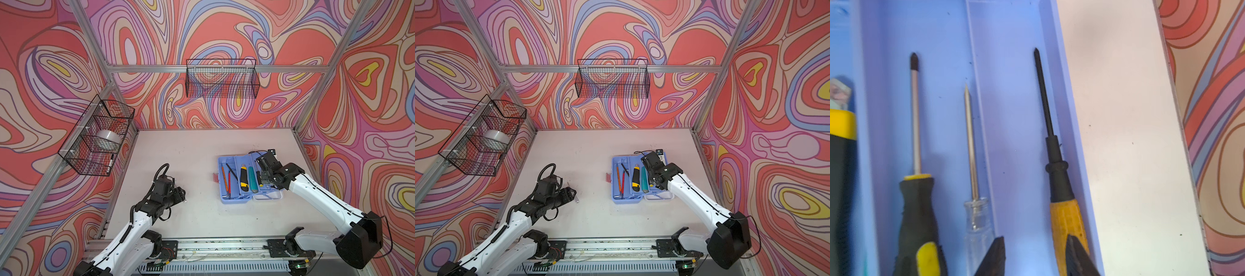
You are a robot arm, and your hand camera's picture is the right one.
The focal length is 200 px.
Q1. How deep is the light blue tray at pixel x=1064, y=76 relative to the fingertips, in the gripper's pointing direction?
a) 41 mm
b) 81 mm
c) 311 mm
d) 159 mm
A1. b) 81 mm

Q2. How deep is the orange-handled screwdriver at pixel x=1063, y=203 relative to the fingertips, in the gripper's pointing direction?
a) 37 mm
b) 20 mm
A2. a) 37 mm

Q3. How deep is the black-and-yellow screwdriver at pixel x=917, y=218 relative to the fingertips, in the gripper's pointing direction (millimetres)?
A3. 17 mm

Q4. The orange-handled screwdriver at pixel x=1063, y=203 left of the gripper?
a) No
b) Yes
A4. a) No

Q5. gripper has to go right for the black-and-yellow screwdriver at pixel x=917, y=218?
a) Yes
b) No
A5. b) No

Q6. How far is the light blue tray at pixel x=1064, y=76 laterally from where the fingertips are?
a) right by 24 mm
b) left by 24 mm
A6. a) right by 24 mm

